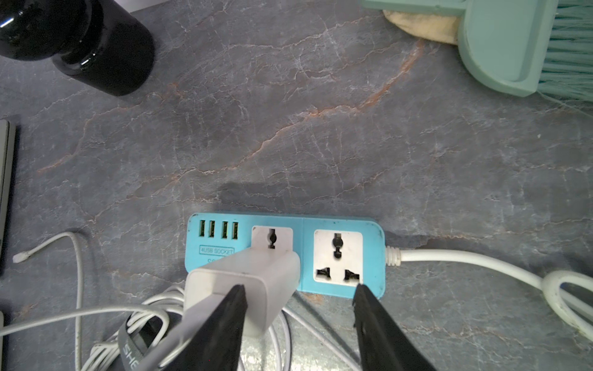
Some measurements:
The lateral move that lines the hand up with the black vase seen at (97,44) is 20.0 centimeters to the left.
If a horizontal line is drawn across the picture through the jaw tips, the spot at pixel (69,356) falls below it.
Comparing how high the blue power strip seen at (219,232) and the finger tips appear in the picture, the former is higher.
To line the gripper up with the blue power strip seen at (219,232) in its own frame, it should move 6.4 centimeters to the left and 2.2 centimeters down.
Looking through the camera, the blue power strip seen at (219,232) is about 16.9 centimeters away.
